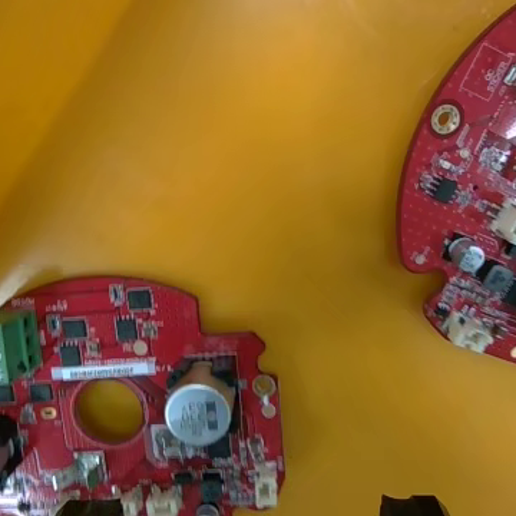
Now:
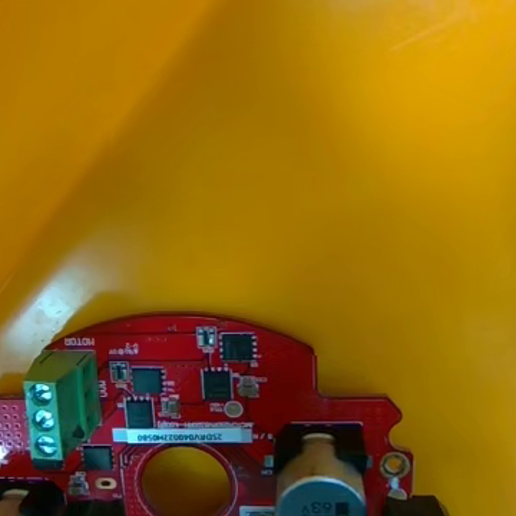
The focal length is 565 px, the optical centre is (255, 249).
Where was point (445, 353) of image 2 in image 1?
[295, 297]
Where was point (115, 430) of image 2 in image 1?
[53, 370]
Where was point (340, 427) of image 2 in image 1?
[220, 358]
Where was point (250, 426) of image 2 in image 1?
[153, 360]
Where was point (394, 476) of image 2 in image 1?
[265, 394]
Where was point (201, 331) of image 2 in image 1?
[112, 289]
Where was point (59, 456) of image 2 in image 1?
[6, 383]
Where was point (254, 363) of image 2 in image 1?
[152, 311]
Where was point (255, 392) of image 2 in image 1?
[155, 333]
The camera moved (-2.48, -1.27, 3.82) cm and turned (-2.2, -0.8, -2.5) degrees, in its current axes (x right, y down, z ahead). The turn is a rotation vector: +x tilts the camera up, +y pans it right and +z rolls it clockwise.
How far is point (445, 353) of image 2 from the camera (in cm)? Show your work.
In image 1: (295, 297)
Lens distortion: small
Corrected for the turn = (295, 297) rotated by (2.2, 0.8, 2.5) degrees = (301, 277)
Disparity in x = 301 − 445 = -144 px
Pixels from centre = 301 − 255 = 46 px
Depth = (focal length × move right − pixels from centre × move ahead) / disparity = (565 × (-2.48) − 46 × 3.82) / (-144) = (-1401.2 − 175.72) / (-144) = -1576.92 / (-144) = 11.0 cm
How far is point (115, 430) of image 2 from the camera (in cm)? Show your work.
In image 1: (53, 370)
Lens distortion: small
Corrected for the turn = (53, 370) rotated by (2.2, 0.8, 2.5) degrees = (59, 338)
Disparity in y = 338 − 430 = -92 px
Pixels from centre = 338 − 249 = 89 px
Depth = (focal length × move down − pixels from centre × move ahead) / disparity = (565 × (-1.27) − 89 × 3.82) / (-92) = (-717.55 − 339.98) / (-92) = -1057.53 / (-92) = 11.5 cm
